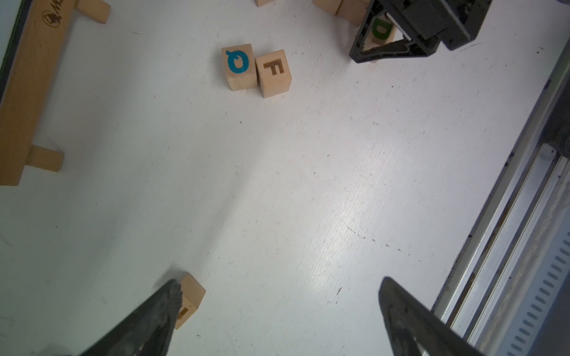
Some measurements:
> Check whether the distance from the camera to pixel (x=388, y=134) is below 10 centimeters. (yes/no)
no
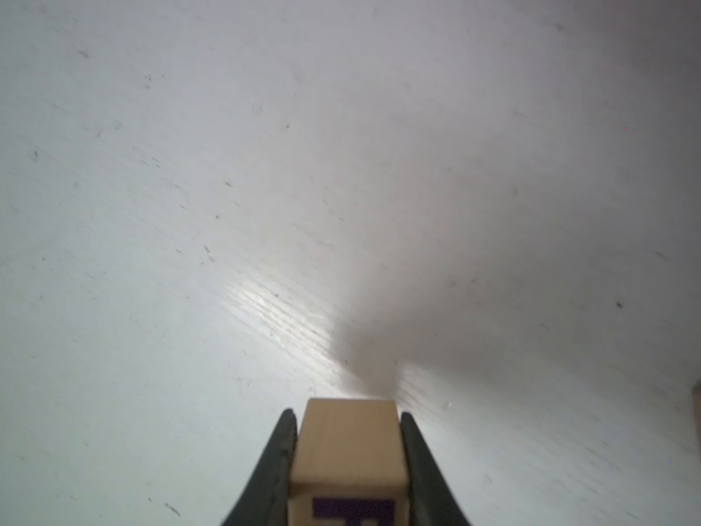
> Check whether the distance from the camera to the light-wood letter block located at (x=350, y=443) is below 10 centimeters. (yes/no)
yes
